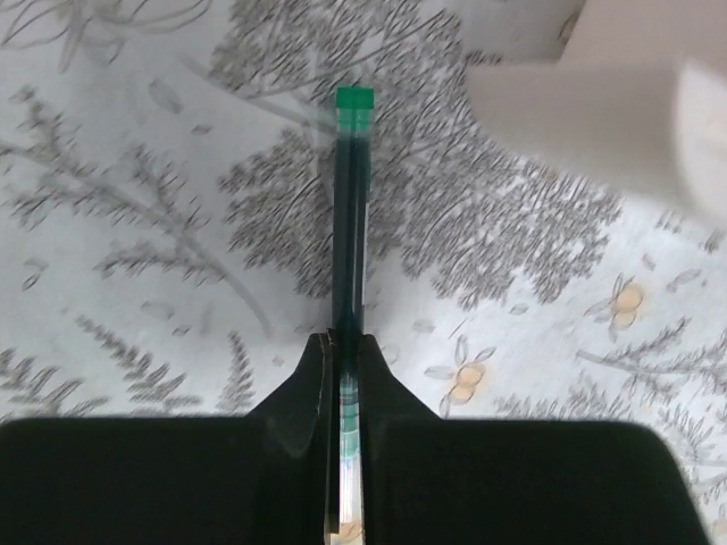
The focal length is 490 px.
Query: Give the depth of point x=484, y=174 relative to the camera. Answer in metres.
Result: 0.143
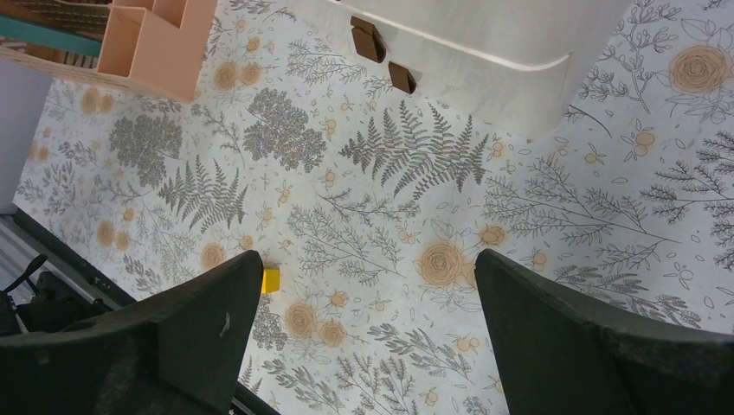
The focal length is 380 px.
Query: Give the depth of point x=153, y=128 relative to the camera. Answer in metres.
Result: 0.534
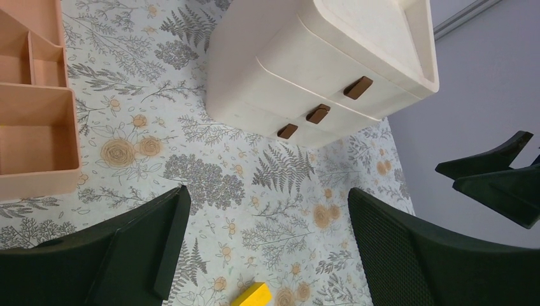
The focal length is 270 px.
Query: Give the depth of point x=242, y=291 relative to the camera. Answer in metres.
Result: 0.390
